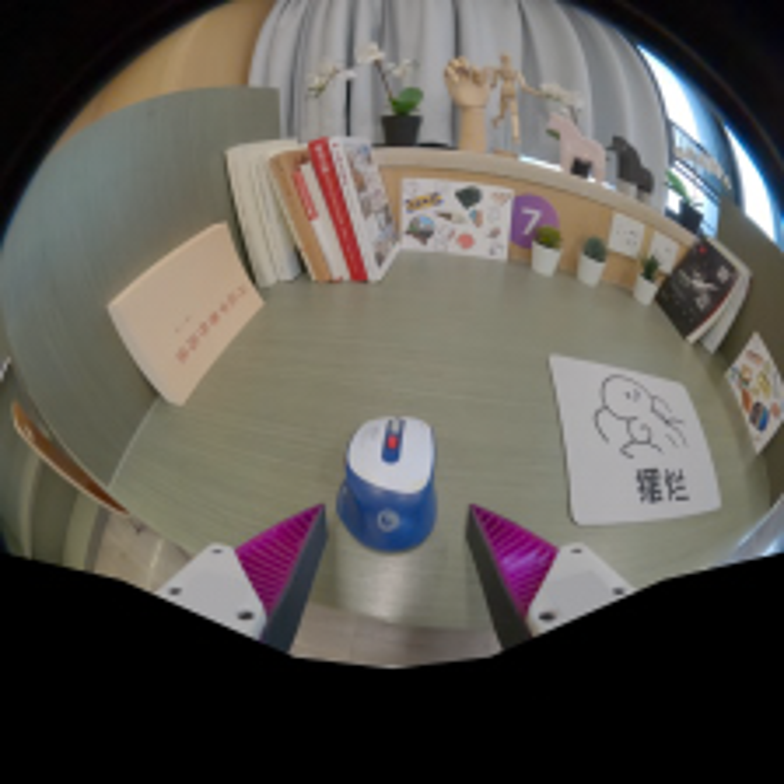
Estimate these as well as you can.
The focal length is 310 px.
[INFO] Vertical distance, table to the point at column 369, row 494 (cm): 3.7
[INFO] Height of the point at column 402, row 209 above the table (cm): 8.1
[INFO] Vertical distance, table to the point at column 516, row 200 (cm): 12.4
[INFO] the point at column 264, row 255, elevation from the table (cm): 5.7
